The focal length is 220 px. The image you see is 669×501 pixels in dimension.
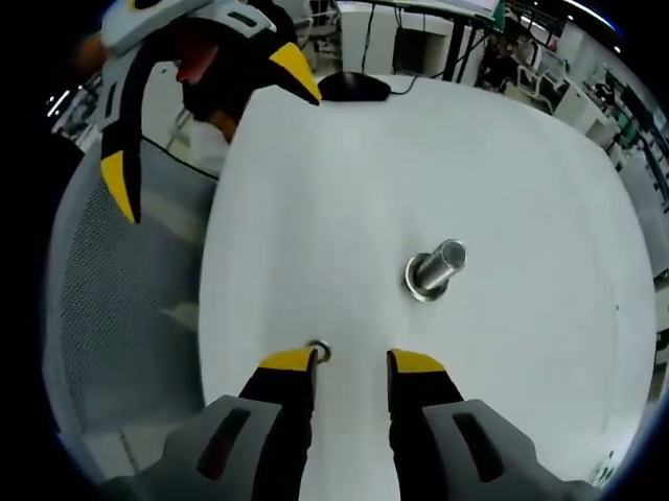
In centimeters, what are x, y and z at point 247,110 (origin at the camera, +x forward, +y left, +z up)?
(28.3, 15.6, 24.0)

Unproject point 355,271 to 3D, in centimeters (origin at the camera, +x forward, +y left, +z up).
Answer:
(18.0, -1.1, -1.3)

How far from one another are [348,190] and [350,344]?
140mm

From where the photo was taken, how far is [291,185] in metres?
0.21

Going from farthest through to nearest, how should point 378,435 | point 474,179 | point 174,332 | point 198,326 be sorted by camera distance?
point 474,179
point 198,326
point 174,332
point 378,435

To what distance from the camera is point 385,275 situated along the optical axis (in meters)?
0.18

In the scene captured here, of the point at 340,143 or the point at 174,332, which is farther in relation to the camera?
the point at 340,143

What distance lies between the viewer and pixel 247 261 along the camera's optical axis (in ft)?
0.62

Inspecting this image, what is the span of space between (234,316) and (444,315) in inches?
6.99

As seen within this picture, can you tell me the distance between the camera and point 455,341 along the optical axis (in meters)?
0.15

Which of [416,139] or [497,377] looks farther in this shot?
[416,139]

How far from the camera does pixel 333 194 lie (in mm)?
208

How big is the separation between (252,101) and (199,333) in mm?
363

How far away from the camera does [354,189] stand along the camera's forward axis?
0.684ft

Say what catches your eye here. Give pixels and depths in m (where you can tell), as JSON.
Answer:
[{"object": "upright bolt", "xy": [437, 270], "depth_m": 0.122}, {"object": "small washer", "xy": [320, 350]}]

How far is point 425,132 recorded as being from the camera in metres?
0.24

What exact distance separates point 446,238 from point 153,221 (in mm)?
278

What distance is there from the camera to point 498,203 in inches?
7.77
